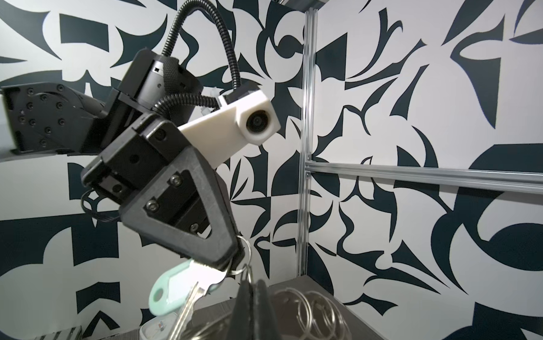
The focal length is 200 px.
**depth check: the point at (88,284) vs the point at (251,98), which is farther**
point at (88,284)

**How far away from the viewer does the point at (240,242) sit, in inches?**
4.4

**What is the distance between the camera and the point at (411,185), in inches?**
20.7

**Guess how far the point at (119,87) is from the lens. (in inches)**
7.7

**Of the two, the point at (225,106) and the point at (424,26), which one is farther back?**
point at (424,26)

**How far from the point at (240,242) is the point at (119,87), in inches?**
7.9

